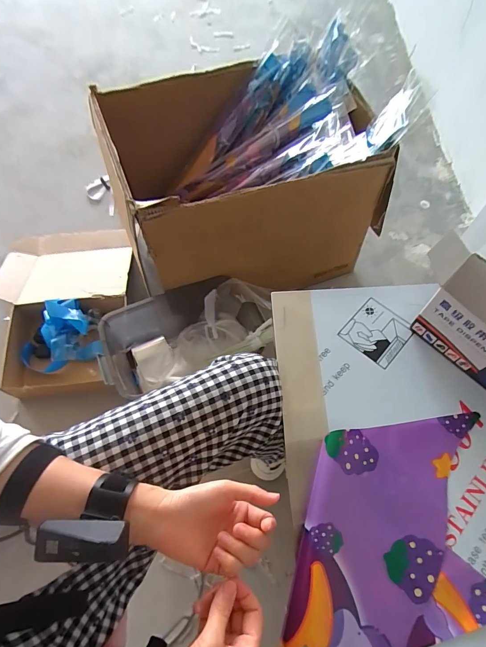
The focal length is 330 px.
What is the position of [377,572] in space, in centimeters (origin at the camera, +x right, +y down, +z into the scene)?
(16.2, 30.0, 33.0)

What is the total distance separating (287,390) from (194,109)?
2.898 feet

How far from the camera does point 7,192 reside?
1401 millimetres

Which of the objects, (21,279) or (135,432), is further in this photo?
(21,279)

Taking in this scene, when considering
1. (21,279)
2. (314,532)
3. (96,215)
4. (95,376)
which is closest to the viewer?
(314,532)

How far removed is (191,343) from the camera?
0.995 metres

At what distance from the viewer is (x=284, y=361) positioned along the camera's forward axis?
19.68 inches

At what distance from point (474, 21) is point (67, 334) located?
1643 millimetres

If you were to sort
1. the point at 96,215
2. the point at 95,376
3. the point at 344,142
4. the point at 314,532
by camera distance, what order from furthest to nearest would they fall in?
the point at 96,215 > the point at 95,376 > the point at 344,142 > the point at 314,532

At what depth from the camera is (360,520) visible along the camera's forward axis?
0.357 metres

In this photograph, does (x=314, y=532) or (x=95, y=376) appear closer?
(x=314, y=532)

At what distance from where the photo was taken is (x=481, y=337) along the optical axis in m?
0.408

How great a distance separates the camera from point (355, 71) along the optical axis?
3.093 feet

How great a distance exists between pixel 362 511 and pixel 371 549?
4.5 cm

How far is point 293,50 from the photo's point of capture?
3.251 feet

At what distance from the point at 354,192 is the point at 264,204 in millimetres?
231

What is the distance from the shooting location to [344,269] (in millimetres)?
1103

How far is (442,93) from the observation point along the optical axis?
140.0 centimetres

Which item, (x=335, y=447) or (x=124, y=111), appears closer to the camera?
(x=335, y=447)

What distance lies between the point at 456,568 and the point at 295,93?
1.106 m

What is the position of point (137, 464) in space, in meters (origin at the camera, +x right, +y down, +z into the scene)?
(-0.115, 0.163, 0.357)

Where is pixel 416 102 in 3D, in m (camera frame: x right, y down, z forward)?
(0.392, -0.460, 0.823)

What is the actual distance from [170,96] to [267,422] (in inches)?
36.44
